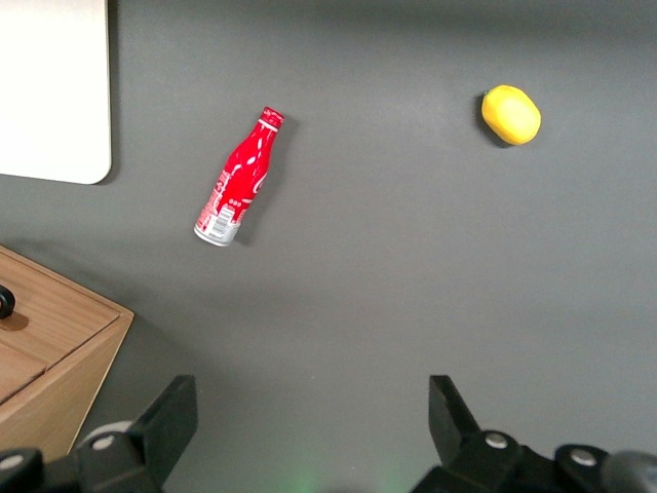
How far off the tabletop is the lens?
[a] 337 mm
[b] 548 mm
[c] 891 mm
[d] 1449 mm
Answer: b
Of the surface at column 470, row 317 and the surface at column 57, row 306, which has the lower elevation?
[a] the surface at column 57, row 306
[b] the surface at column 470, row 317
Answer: b
